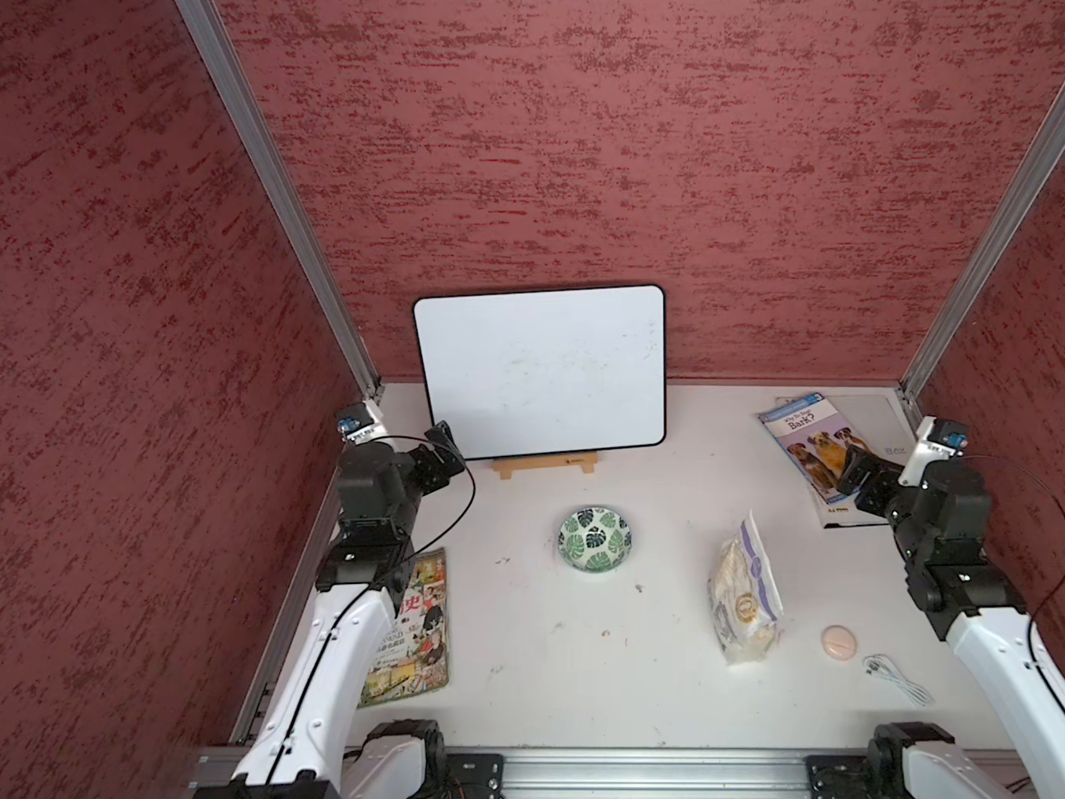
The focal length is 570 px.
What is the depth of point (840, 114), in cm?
84.3
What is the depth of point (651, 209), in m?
0.957
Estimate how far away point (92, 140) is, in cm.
60.6
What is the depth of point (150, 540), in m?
0.681
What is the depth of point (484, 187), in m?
0.932
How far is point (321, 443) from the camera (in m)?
1.084
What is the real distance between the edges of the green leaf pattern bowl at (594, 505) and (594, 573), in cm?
11.3
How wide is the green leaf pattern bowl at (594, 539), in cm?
12.6
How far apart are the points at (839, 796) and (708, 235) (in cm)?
87.0
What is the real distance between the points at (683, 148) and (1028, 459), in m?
0.748
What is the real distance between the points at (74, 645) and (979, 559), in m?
0.950
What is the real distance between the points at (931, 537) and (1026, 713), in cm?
18.3
